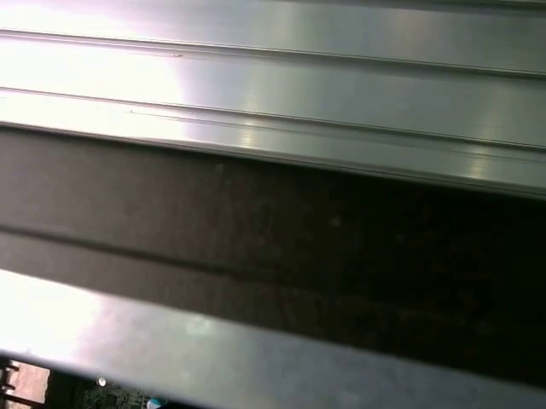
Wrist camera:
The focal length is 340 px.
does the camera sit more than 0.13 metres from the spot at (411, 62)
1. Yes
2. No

1

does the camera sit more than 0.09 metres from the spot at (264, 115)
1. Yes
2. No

1

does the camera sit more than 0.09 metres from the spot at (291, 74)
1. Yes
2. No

1

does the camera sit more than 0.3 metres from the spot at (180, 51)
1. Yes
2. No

2

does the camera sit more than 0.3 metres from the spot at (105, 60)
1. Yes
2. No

2

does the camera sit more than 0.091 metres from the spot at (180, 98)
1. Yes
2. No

1

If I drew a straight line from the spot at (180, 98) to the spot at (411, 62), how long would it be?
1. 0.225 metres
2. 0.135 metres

2

